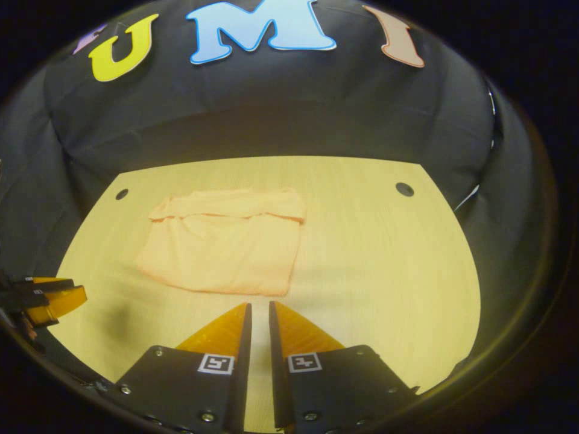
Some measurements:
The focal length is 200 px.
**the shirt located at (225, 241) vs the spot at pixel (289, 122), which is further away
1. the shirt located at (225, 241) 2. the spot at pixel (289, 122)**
2.

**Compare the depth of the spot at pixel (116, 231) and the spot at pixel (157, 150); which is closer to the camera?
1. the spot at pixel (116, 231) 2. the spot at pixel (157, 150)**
1.

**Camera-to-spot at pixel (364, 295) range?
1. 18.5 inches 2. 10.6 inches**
2.

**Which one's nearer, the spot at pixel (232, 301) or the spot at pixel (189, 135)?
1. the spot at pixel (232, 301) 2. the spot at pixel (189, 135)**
1.

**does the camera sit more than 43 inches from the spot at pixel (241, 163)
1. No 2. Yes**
1.

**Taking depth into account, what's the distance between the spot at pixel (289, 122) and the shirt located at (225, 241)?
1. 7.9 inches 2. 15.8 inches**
2.

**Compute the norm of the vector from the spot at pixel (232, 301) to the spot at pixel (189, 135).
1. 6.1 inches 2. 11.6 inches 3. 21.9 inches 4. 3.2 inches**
3.

